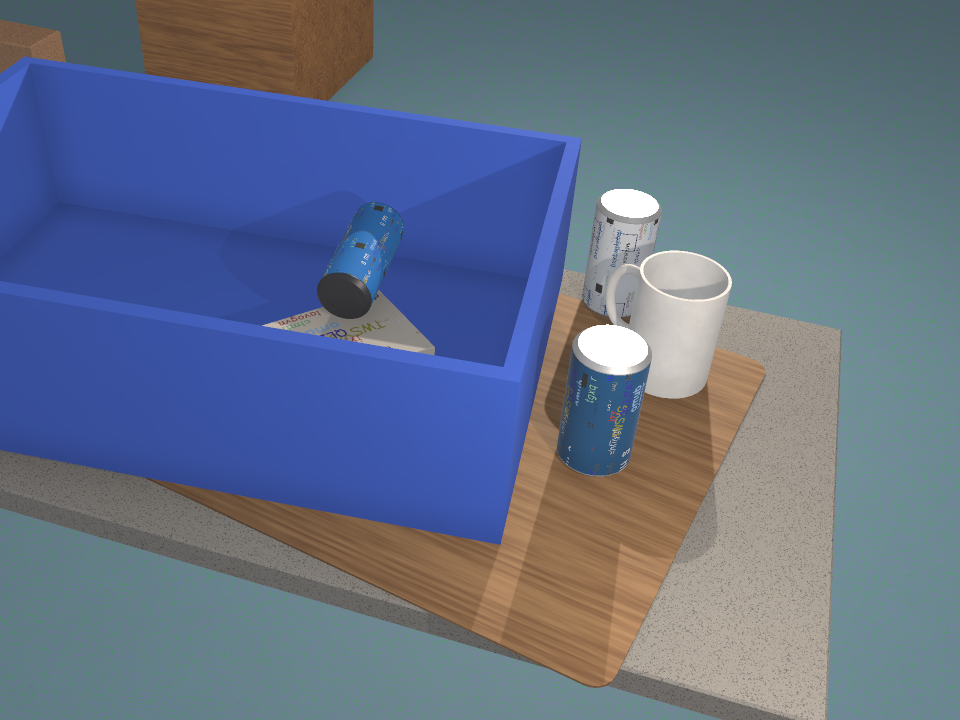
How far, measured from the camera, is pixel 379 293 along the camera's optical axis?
3.370 feet

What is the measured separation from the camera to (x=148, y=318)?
76.6 cm

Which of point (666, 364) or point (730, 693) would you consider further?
point (666, 364)

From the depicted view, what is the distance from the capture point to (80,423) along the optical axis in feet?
2.783

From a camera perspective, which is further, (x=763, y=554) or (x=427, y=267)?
(x=427, y=267)

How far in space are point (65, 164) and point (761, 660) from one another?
898mm

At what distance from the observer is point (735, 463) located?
3.084 ft

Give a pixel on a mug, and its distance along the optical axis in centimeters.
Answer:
(675, 319), 94.7 centimeters

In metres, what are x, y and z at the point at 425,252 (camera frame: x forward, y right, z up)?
(1.150, -0.060, 0.119)

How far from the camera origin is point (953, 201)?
2.720 metres

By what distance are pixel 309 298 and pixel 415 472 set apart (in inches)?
13.39

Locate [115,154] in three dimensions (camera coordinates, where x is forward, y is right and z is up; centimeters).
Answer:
(114.9, -40.1, 22.6)

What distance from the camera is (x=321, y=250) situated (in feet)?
3.806

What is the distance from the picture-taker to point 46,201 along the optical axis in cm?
117.7

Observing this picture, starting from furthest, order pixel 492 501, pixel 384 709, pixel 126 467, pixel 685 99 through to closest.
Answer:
1. pixel 685 99
2. pixel 384 709
3. pixel 126 467
4. pixel 492 501

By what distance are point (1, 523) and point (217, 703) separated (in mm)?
503

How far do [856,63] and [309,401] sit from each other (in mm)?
3150

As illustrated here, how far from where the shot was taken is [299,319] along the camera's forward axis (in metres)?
0.985
